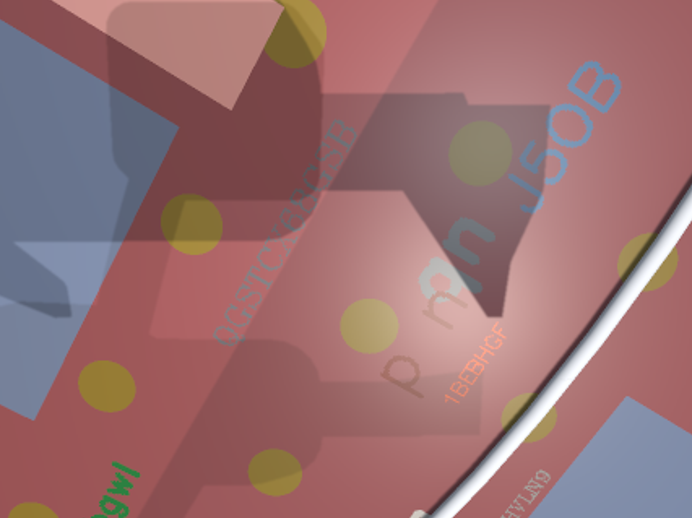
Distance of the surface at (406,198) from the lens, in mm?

153 mm.

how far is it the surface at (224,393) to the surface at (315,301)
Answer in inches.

1.6 in.

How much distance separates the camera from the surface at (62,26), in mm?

148 mm.

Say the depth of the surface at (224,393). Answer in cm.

16.9 cm.

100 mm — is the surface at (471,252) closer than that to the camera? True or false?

False.

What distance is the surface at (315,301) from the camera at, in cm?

16.1 cm.

